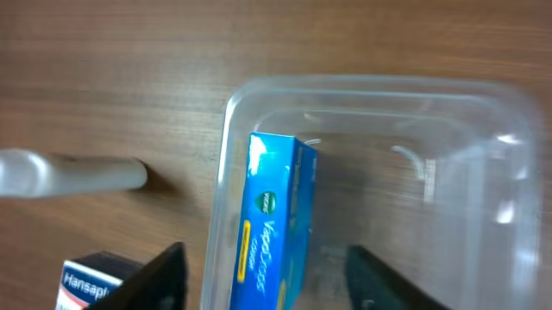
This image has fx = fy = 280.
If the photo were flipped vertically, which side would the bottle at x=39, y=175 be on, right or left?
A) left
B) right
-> A
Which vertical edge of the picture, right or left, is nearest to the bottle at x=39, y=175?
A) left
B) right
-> A
